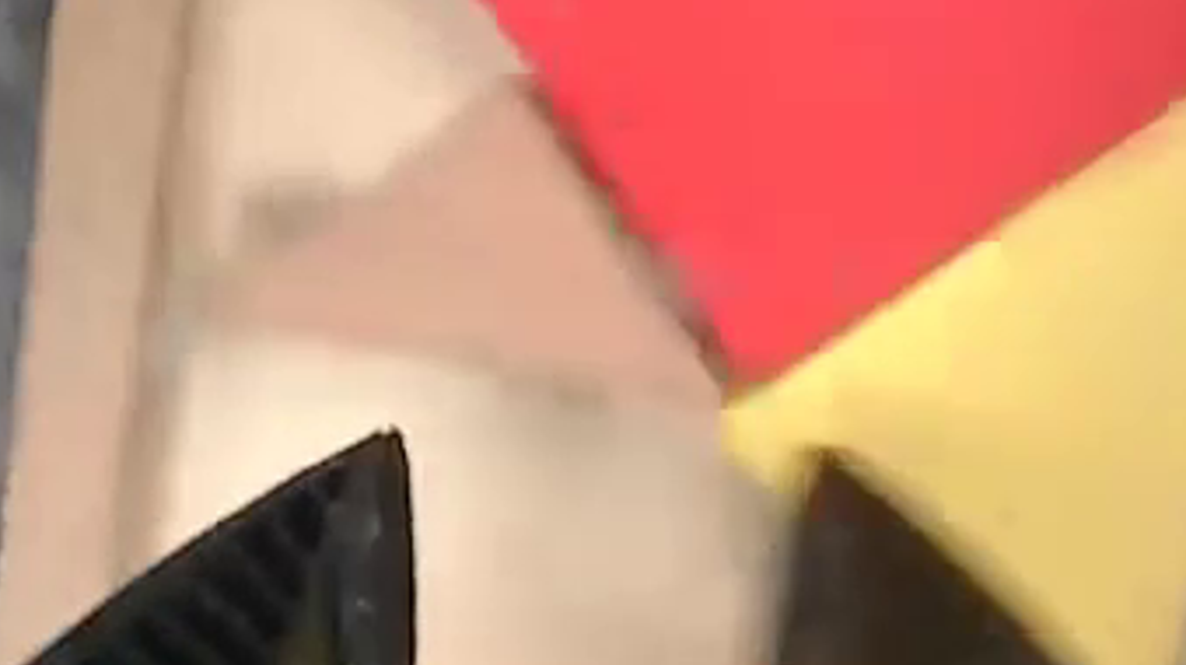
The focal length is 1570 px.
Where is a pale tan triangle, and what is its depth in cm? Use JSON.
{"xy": [477, 257], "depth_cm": 13.4}
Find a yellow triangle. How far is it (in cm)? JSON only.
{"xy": [1061, 390], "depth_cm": 14.4}
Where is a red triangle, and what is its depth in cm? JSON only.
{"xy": [827, 33], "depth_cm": 13.1}
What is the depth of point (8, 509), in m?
0.138
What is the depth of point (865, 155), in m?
0.134
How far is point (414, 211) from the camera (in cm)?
13.4
